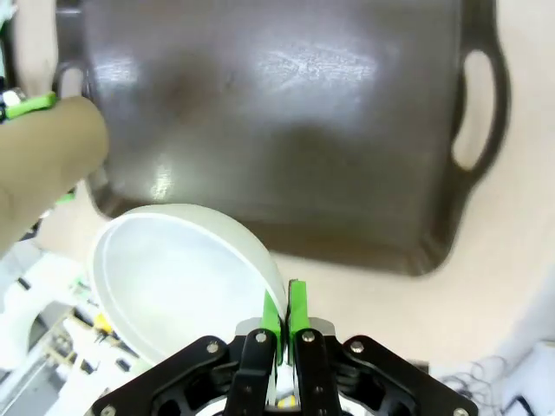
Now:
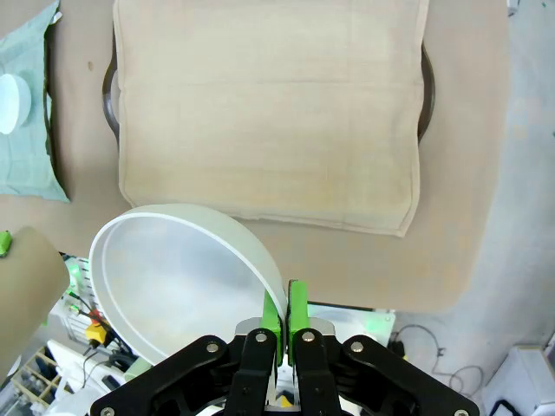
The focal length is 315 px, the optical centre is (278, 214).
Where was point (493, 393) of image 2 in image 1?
[513, 387]
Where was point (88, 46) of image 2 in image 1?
[42, 41]
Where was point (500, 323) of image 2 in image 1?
[530, 318]
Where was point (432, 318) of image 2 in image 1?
hidden
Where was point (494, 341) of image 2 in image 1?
[521, 335]
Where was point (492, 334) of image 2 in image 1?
[520, 327]
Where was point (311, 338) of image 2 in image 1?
on the gripper
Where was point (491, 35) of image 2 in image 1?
out of view
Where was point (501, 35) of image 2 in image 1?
out of view
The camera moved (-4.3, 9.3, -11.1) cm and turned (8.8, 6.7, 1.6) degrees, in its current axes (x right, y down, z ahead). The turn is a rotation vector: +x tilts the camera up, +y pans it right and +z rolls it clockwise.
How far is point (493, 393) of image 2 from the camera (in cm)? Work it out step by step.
In image 1: (513, 387)
Lens distortion: too large to triangulate
Estimated depth ≈ 147.2 cm
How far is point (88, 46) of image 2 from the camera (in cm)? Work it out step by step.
In image 1: (42, 41)
Lens distortion: too large to triangulate
Estimated depth ≈ 38.1 cm
